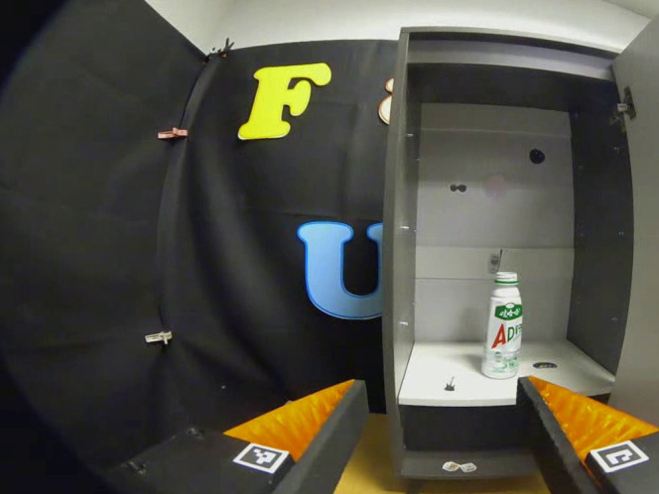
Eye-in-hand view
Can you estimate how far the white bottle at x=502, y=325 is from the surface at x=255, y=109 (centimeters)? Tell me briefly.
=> That's roughly 97.2 cm.
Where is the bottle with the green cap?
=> On the cabinet shelf
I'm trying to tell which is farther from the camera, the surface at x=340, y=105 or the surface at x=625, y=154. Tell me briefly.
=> The surface at x=340, y=105, I'd say.
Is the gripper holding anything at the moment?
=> No, the gripper is open and nothing is between its fingers.
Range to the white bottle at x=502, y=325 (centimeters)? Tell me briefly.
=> Around 42.4 cm.
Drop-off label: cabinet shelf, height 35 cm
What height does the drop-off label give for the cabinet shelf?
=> 35 cm
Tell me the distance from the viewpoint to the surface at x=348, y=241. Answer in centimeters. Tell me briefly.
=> Roughly 86.6 cm.
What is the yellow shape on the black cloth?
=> It is a large letter F.
